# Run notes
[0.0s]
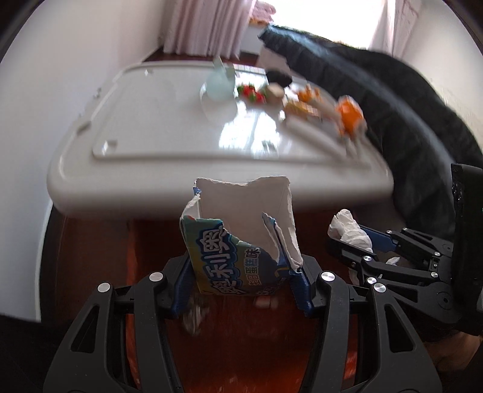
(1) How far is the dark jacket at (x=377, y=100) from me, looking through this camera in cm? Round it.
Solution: 35 cm
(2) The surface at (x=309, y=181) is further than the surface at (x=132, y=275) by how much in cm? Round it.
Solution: 7 cm
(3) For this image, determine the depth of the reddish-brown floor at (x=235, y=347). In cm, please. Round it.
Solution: 32 cm
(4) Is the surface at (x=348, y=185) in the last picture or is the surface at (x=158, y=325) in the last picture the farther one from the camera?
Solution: The surface at (x=348, y=185) in the last picture
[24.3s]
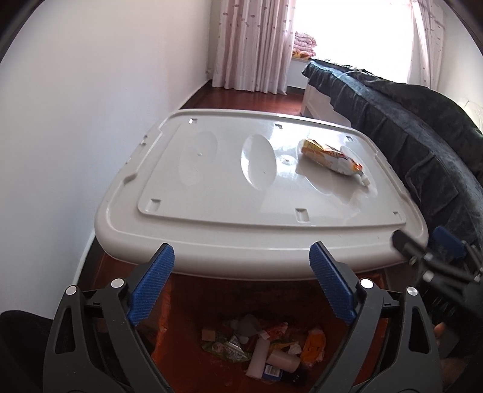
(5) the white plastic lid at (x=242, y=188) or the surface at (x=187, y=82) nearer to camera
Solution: The white plastic lid at (x=242, y=188)
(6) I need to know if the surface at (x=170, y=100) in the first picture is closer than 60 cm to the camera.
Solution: Yes
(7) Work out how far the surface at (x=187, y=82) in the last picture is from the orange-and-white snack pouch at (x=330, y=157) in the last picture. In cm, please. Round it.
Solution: 131 cm
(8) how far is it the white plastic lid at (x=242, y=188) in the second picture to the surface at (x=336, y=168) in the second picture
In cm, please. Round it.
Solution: 20 cm
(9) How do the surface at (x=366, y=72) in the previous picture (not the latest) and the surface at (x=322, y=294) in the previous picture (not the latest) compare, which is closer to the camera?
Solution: The surface at (x=322, y=294) in the previous picture (not the latest)
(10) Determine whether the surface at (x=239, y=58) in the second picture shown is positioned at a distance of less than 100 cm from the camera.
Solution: No
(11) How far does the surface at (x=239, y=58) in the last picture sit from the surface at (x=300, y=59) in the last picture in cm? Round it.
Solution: 67 cm
